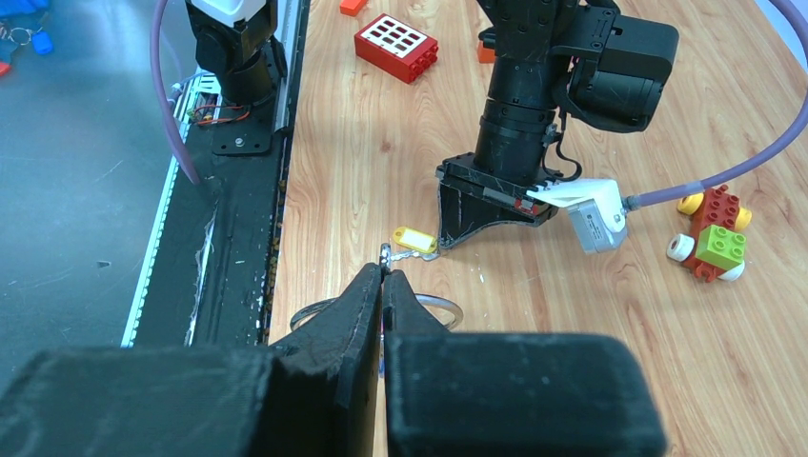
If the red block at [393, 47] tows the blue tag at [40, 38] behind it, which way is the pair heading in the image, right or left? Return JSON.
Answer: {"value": "right"}
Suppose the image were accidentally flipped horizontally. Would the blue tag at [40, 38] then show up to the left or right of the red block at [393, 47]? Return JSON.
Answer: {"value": "right"}
